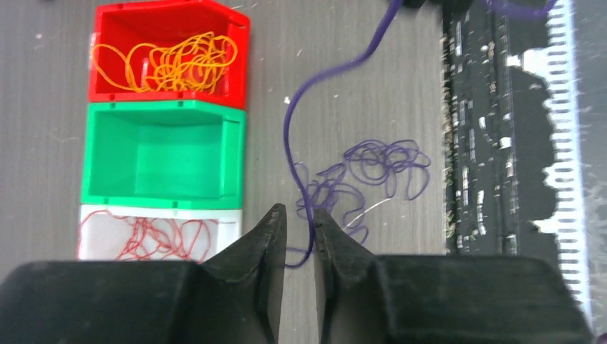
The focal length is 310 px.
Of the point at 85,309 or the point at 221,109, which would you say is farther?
the point at 221,109

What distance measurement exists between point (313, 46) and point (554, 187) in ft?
1.076

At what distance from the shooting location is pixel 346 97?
0.391m

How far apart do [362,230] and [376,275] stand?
0.354m

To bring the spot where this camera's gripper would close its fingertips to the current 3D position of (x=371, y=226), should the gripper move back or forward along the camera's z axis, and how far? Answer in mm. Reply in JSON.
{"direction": "forward", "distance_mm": 227}

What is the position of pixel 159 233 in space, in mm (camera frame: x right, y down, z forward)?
(-197, 82, 422)

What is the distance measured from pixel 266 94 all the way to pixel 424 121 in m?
0.202

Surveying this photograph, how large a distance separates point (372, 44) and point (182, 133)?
10.94 inches

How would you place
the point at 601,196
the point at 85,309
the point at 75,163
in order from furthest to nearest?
the point at 75,163
the point at 601,196
the point at 85,309

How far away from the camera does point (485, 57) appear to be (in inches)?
14.28

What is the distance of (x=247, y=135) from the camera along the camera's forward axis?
16.20 inches

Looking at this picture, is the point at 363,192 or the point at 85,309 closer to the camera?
the point at 85,309

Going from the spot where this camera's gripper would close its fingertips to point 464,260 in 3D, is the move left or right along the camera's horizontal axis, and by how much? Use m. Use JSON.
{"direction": "right", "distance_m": 0.021}

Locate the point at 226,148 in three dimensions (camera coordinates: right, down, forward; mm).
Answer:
(-92, -30, 369)

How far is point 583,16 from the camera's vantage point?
34.5 centimetres

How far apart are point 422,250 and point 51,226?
1.731ft

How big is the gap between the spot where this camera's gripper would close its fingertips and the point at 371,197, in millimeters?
245

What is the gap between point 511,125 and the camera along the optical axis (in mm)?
353

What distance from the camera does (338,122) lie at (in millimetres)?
391

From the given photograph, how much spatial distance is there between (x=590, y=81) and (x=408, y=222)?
253 millimetres

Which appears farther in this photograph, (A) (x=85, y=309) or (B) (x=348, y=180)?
(B) (x=348, y=180)

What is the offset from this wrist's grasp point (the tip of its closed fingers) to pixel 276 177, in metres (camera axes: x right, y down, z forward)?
(-0.032, -0.013, 0.252)

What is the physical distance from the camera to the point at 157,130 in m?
0.432

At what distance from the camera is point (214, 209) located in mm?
355

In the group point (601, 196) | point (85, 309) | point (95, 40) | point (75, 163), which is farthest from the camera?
point (75, 163)

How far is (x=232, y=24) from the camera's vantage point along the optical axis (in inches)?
14.83

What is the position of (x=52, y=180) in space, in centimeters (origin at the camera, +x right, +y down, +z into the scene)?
(-38.0, 1.0, 46.4)
